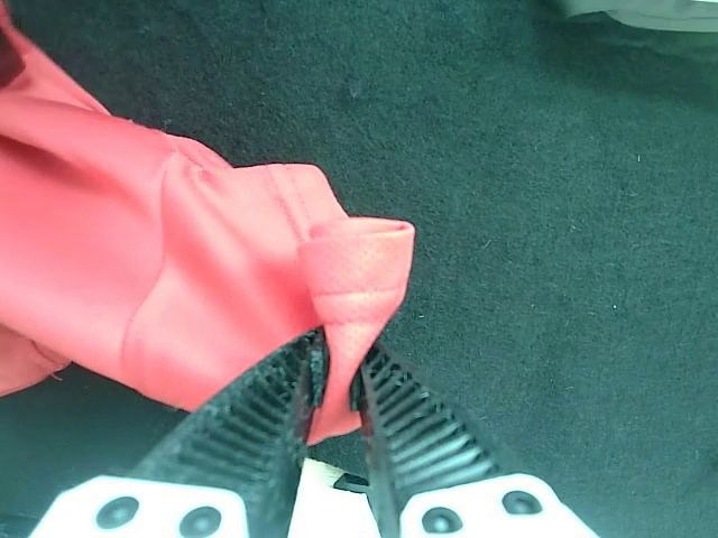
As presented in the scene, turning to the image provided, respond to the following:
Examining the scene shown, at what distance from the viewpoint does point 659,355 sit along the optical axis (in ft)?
0.741

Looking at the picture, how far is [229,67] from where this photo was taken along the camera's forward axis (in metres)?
0.192

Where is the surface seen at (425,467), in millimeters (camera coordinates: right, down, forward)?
(9, 34, 88)

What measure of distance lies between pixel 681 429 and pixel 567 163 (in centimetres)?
13.7

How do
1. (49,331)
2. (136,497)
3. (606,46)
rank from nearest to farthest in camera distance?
1. (136,497)
2. (49,331)
3. (606,46)

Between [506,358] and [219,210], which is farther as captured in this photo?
[506,358]

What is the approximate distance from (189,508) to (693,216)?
221 mm

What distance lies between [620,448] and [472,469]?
0.184 metres

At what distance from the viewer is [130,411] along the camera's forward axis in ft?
0.724

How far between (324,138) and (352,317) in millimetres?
100

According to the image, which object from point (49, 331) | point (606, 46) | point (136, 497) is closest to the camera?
point (136, 497)

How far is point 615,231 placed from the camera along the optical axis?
0.213m

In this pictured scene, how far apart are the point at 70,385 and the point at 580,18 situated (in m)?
0.255

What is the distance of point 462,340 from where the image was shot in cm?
22.0

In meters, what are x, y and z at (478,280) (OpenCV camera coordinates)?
(0.045, 0.005, 0.215)

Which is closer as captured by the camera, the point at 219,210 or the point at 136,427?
the point at 219,210

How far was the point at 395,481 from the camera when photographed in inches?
3.35

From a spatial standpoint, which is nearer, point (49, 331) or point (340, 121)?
point (49, 331)

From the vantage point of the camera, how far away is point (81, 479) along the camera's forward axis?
0.742ft

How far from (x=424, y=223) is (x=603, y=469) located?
14.4cm

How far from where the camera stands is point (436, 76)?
0.643 feet

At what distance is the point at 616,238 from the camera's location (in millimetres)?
213

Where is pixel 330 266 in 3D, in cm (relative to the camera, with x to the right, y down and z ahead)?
(-1.0, -0.1, 12.2)
